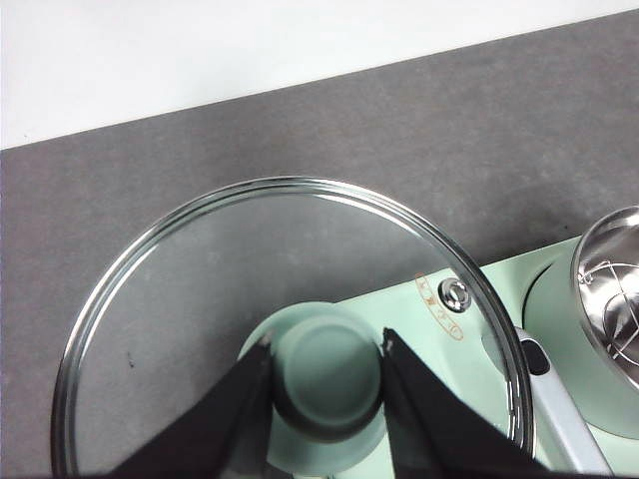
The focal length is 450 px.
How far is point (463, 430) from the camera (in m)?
0.076
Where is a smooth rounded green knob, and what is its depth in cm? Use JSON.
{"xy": [326, 374], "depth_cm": 10.5}
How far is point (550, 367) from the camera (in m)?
0.297
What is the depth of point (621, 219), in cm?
32.1
